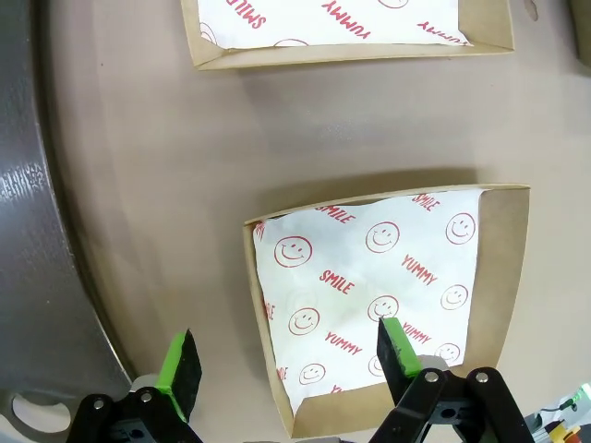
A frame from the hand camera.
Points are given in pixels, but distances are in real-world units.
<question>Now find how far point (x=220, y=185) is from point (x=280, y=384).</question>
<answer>11.0 cm</answer>
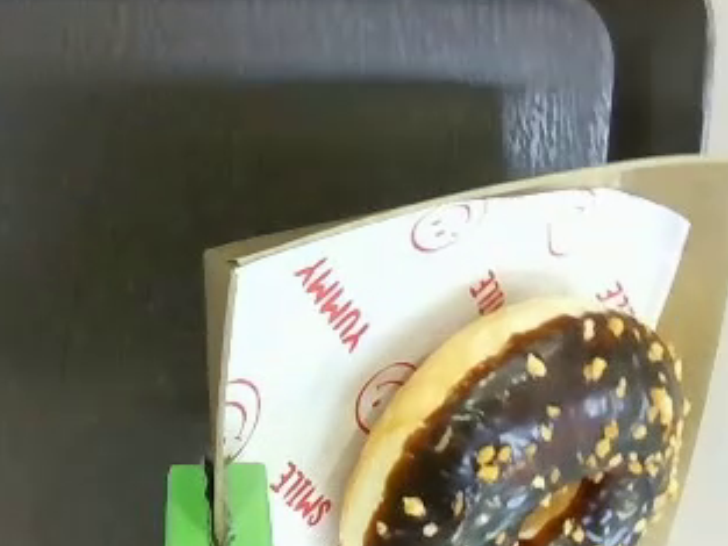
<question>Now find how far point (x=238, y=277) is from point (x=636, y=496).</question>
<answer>10.0 cm</answer>
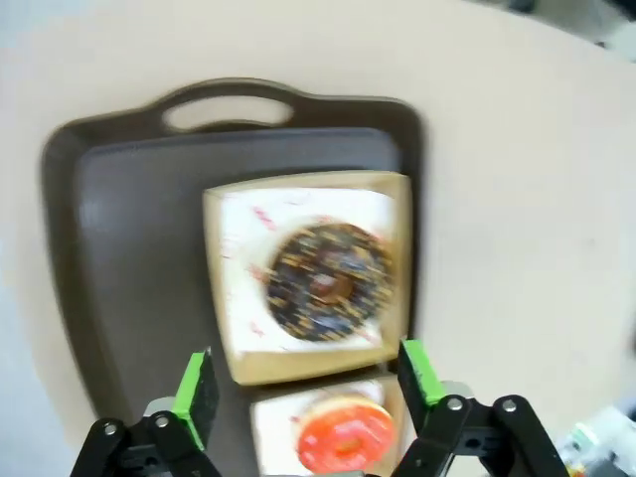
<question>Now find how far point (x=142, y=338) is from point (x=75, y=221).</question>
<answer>10.8 cm</answer>
